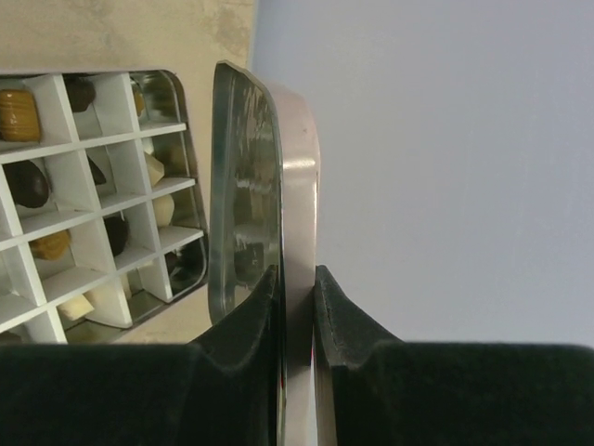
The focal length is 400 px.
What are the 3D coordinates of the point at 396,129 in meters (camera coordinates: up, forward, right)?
(0.095, 0.411, 0.102)

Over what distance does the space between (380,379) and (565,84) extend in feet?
1.285

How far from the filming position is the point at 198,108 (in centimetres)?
40.3

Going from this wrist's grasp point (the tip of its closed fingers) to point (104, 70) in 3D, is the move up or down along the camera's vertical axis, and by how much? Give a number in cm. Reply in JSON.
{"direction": "up", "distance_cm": 11.8}

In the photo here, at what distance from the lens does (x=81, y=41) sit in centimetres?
30.1

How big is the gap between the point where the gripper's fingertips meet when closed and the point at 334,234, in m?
0.299

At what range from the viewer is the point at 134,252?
31.4cm

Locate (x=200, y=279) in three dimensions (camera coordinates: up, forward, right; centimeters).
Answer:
(-4.9, 35.5, -8.4)

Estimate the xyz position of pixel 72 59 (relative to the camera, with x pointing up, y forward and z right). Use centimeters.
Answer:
(12.1, 29.8, -16.5)

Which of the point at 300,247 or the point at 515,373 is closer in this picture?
the point at 515,373

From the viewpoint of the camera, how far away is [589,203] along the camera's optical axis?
0.319m

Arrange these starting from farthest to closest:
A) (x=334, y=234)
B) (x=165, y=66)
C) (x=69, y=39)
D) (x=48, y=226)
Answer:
1. (x=334, y=234)
2. (x=165, y=66)
3. (x=69, y=39)
4. (x=48, y=226)

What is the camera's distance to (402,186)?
40.6 cm

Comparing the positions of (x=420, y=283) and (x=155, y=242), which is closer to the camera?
(x=155, y=242)

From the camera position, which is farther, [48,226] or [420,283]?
[420,283]

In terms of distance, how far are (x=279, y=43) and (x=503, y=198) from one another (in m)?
0.316

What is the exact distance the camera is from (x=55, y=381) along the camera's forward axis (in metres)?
0.032

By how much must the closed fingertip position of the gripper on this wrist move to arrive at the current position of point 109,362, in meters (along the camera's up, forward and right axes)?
(0.006, -0.116, -0.016)

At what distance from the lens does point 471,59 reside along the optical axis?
37.4 cm

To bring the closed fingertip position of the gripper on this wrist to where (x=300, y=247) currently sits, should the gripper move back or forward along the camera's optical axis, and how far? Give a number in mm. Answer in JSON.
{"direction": "back", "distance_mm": 37}

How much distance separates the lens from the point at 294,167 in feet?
0.353

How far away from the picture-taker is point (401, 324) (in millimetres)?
401

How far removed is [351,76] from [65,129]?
0.296 meters

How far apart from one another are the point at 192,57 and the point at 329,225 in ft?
0.721

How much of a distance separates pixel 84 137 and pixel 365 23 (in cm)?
30.6

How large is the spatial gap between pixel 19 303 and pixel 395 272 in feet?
1.033

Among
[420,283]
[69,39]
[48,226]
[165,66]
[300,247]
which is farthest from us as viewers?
[420,283]
